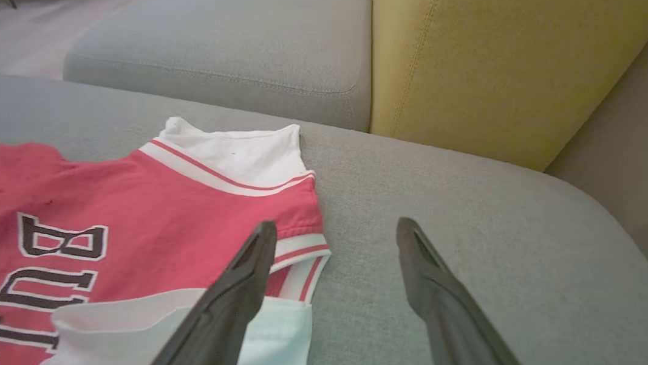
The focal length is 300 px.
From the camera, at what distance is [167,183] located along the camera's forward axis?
0.232 m

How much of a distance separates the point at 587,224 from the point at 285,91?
451 mm

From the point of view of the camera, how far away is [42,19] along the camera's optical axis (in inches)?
57.48

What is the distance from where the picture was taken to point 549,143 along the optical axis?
0.465m

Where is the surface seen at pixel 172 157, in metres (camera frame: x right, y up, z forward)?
(-0.121, 0.019, 0.245)

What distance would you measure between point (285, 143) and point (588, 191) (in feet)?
1.512

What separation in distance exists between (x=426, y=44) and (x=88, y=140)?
40.4 cm

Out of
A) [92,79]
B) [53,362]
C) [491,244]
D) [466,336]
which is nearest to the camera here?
[466,336]

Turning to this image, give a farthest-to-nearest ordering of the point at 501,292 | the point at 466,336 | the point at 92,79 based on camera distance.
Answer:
the point at 92,79, the point at 501,292, the point at 466,336

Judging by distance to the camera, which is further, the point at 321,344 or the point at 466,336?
the point at 321,344

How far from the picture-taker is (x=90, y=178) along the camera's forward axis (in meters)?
0.225

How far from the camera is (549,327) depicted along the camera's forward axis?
0.204 meters

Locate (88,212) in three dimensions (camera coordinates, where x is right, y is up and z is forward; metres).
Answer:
(-0.166, -0.021, 0.211)

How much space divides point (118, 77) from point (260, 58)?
0.242 m

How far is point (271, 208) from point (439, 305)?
6.43 inches

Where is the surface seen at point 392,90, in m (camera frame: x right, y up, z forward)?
(0.110, 0.146, 0.487)

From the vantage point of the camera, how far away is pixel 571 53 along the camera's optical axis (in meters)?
0.369

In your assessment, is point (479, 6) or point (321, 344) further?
point (479, 6)

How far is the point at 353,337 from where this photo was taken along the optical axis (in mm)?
181

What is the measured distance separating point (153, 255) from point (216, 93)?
0.384 m

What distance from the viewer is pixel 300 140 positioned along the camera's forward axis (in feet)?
1.101

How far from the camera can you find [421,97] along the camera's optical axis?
44.7 centimetres

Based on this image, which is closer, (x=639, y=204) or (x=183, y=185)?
(x=183, y=185)
